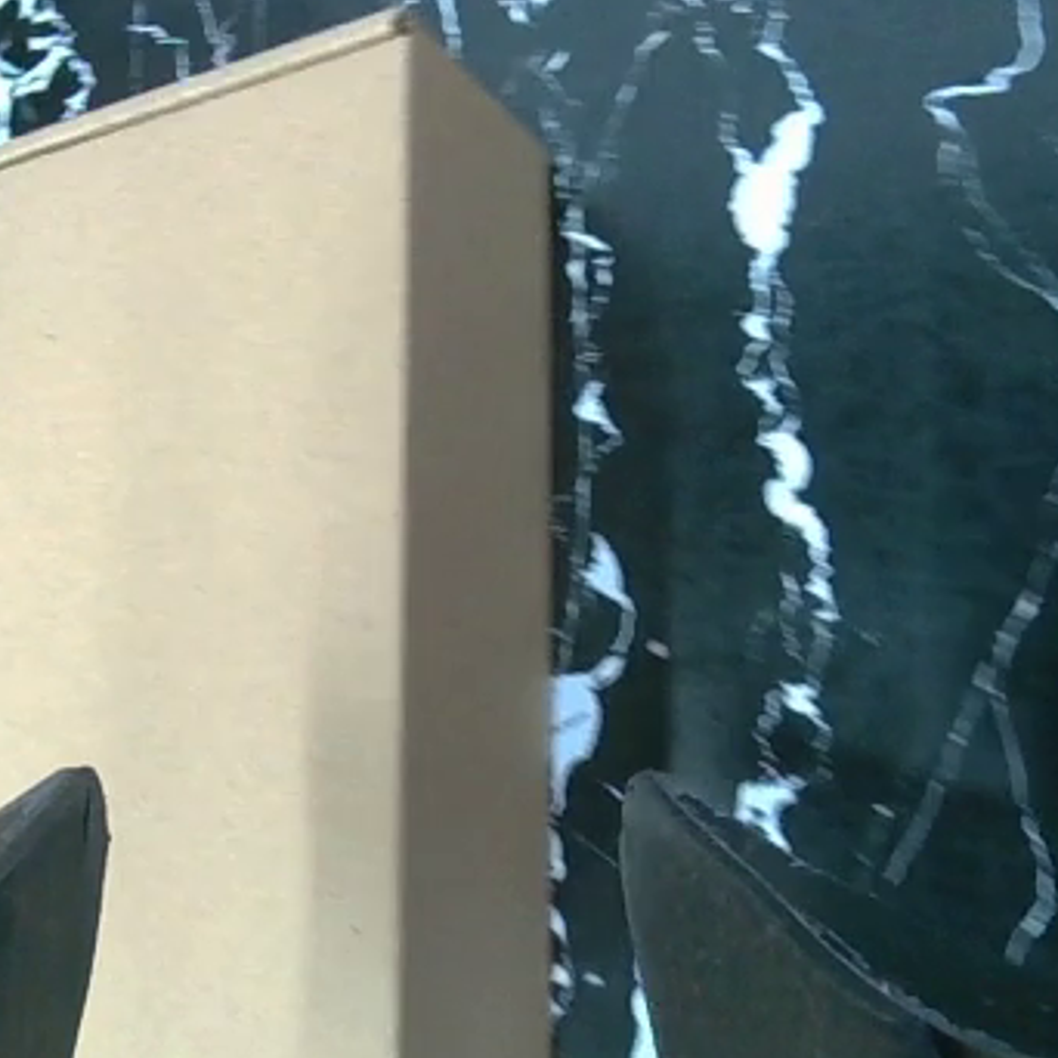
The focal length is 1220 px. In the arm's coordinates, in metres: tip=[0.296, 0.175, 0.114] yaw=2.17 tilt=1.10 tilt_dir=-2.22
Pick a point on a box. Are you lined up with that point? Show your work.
Box: pixel (153, 447)
Spot straight below the gripper: (644, 804)
Offset right in the image ≈ -0.068 m
Offset up in the image ≈ 0.066 m
Image right, in the arm's axes = (cos(yaw), sin(yaw)) = (cos(2.17), sin(2.17)) = (-0.564, 0.826)
Image up, in the arm's axes = (-sin(yaw), cos(yaw)) = (-0.826, -0.564)
Move = offset right × image right + offset up × image up = -0.068 × (-0.564, 0.826) + 0.066 × (-0.826, -0.564) = (-0.016, -0.093) m
Goal = tip + move = (0.296, 0.175) + (-0.016, -0.093) = (0.280, 0.082) m
Distance to move = √((-0.016)² + (-0.093)²) = 0.094 m
Lined up (within 0.02 m)? 0.094 ≥ 0.02, so no
